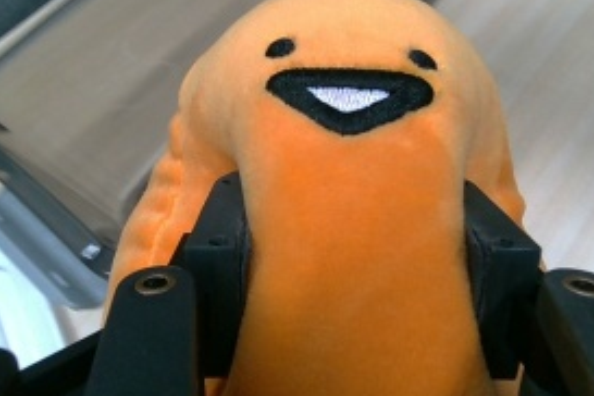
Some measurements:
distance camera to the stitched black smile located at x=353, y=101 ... 9.2 cm
